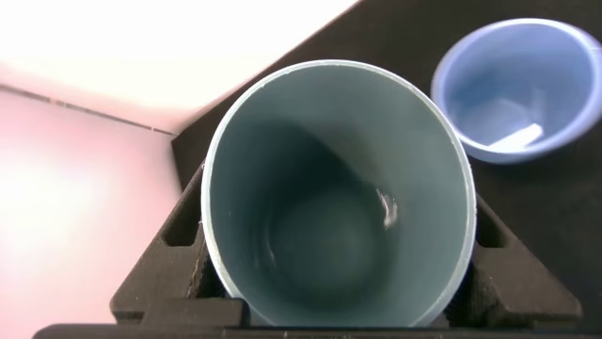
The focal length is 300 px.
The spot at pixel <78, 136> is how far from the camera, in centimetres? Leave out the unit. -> 37.2
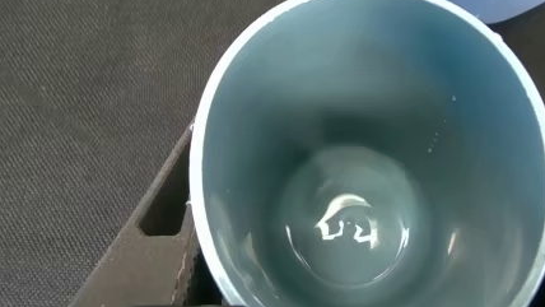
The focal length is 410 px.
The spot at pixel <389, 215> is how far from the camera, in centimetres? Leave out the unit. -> 14.5
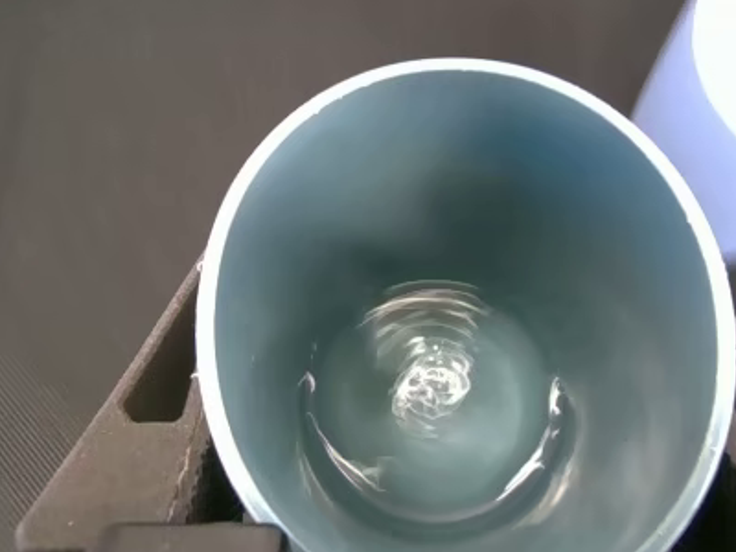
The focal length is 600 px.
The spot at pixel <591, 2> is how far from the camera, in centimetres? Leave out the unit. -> 26.1
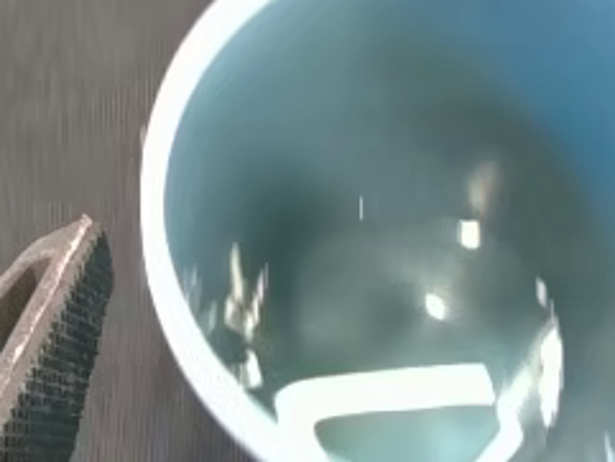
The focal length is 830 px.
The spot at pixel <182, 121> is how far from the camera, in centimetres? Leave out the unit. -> 9.5
